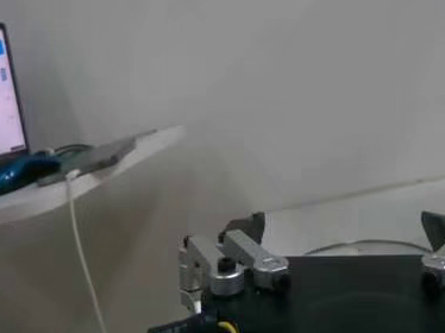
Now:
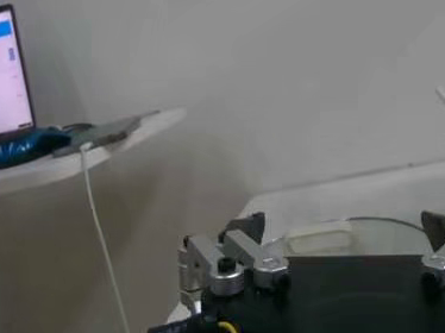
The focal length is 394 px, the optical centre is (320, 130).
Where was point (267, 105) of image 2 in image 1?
[268, 121]
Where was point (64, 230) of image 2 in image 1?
[61, 253]
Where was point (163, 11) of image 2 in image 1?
[159, 26]
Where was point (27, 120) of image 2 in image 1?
[20, 143]
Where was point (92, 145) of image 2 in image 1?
[79, 173]
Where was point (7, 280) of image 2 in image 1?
[3, 306]
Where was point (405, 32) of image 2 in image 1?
[410, 43]
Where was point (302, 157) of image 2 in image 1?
[306, 174]
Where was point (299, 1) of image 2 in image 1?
[299, 13]
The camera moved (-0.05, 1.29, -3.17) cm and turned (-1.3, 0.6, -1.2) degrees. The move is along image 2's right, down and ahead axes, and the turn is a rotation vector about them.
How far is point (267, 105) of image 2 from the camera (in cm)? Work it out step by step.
Same point in image 1: (268, 121)
Lens distortion: small
Without the rotation = (268, 121) rotated by (1.3, -0.6, 1.2) degrees = (264, 111)
Shift in y = 111 - 105 = 6 px, too small to triangulate
Estimated depth ~ 77.4 cm
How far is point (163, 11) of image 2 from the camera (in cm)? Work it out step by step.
Same point in image 1: (159, 26)
Lens distortion: small
Without the rotation = (159, 26) rotated by (1.3, -0.6, 1.2) degrees = (155, 12)
Shift in x = 155 - 163 = -8 px, too small to triangulate
Estimated depth ~ 75.9 cm
